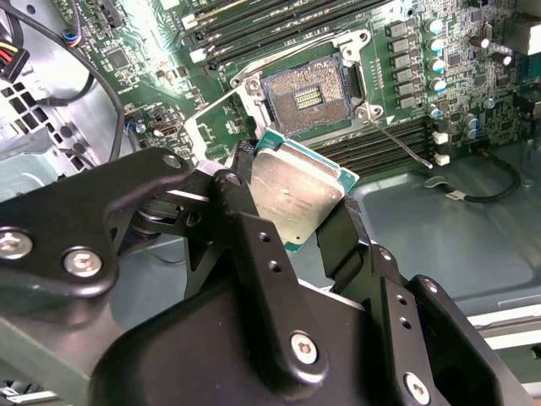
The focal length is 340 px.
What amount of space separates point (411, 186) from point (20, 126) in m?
0.310

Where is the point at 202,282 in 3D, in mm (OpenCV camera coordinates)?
(-20, 24, 100)

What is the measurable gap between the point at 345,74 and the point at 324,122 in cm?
3.9

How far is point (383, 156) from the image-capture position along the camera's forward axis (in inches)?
10.99

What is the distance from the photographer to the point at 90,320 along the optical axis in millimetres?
64

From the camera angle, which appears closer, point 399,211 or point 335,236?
point 335,236

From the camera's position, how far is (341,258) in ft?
0.432

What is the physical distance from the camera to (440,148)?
25.7 centimetres

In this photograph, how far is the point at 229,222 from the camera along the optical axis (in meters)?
0.095

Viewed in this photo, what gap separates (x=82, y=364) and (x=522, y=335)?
0.202 meters

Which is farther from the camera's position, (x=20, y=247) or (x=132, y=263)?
(x=132, y=263)

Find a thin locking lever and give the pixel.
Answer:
(396, 139)

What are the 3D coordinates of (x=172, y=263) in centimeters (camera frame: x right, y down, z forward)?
(-8.7, 5.7, 30.2)

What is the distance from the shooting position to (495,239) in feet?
0.700

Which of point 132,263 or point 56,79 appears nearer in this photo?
point 56,79

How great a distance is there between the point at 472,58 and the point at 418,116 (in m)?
0.051

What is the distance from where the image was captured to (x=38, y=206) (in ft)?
0.232

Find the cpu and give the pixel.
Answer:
(295, 190)

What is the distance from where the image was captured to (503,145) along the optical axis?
0.271 metres
